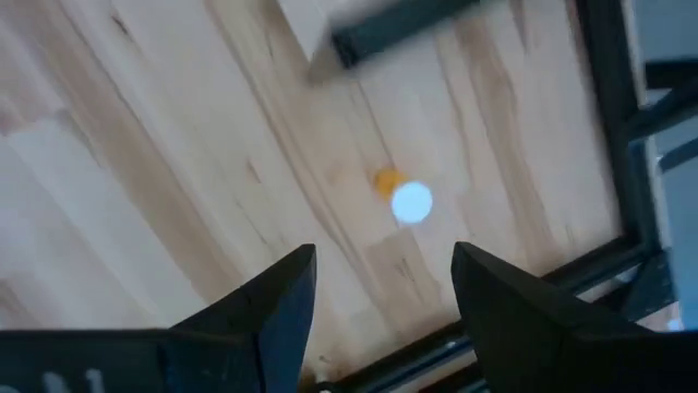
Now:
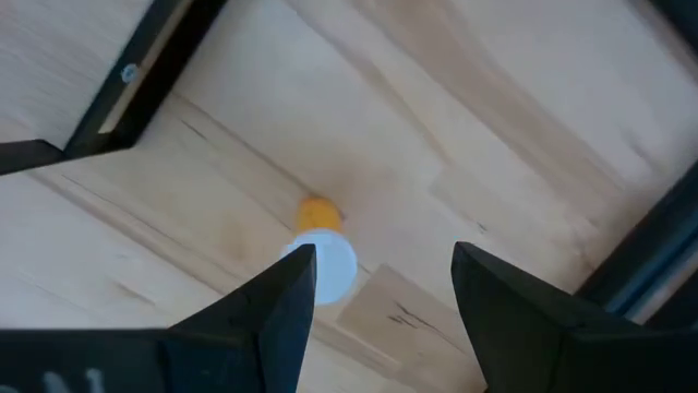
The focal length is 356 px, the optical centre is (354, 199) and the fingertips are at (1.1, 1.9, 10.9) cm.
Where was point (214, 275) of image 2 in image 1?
[312, 189]
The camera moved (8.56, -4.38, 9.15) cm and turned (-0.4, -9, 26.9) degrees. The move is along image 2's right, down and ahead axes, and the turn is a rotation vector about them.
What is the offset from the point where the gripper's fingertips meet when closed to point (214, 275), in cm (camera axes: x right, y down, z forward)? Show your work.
Match in image 1: (312, 189)
Lens distortion: small
Without the rotation = (312, 189) rotated by (0.4, 9, -26.9) degrees = (366, 194)
Shift in x = 366 - 214 = 152 px
Pixels from centre = 366 - 354 = 12 px
Depth = (focal length * move right - pixels from centre * move ahead) / shift = (356 * 8.56 - 12 * 9.15) / 152 = (3047.36 - 109.8) / 152 = 2937.56 / 152 = 19.3 cm
Right of the camera = (x - centre x) * depth / focal length = (214 - 354) * 19.3 / 356 = -7.6 cm
Down from the camera = (y - centre y) * depth / focal length = (275 - 199) * 19.3 / 356 = 4.1 cm
Offset = (right, down, depth) - fingertips = (-7.6, 4.1, 19.3) - (1.1, 1.9, 10.9) = (-8.7, 2.2, 8.4) cm
Between the fingers? no
